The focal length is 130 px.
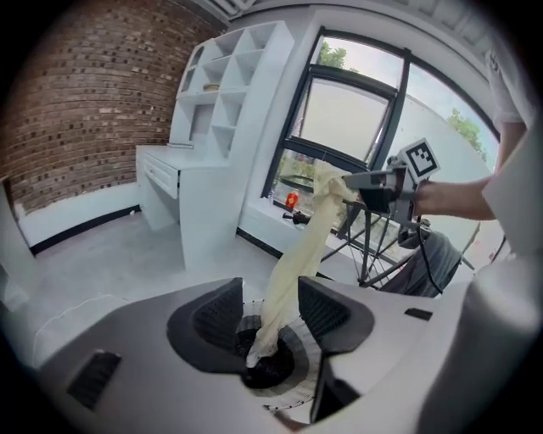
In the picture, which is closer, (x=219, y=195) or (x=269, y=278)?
(x=219, y=195)

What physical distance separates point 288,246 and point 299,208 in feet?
1.557

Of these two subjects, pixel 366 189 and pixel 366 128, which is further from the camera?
pixel 366 128

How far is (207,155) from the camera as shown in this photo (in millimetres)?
858

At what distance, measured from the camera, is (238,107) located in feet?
2.702

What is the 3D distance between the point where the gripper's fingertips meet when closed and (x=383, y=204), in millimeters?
237

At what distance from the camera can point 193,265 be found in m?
0.861

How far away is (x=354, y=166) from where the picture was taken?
958 millimetres

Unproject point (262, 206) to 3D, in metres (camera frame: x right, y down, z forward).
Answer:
(-0.099, -0.109, 1.264)

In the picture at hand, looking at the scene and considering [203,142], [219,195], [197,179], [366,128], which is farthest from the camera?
[203,142]

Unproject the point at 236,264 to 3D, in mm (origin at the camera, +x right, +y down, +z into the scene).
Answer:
(-311, 409, 1041)

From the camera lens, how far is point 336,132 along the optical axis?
1.104 m

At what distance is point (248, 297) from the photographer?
0.826 metres

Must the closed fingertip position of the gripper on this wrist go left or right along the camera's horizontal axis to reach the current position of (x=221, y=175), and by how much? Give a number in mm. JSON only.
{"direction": "left", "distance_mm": 329}

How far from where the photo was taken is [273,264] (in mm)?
1188

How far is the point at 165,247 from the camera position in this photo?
0.899 metres

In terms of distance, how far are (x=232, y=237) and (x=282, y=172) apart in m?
0.898

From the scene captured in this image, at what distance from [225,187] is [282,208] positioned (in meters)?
0.693

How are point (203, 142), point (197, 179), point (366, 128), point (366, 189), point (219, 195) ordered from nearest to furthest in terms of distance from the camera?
point (366, 189)
point (197, 179)
point (219, 195)
point (366, 128)
point (203, 142)

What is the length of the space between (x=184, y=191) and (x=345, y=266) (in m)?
1.265

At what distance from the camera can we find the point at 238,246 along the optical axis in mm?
1248

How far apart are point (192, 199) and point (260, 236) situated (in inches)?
29.65

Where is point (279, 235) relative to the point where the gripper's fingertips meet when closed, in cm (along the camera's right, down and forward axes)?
(5.6, 11.0, 104.4)

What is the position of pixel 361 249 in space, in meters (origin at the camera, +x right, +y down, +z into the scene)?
(0.887, 0.322, 1.106)

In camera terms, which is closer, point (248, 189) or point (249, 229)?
point (248, 189)

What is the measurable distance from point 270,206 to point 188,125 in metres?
1.313

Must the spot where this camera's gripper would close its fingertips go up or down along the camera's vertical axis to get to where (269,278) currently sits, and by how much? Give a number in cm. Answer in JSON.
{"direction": "down", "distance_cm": 46.5}
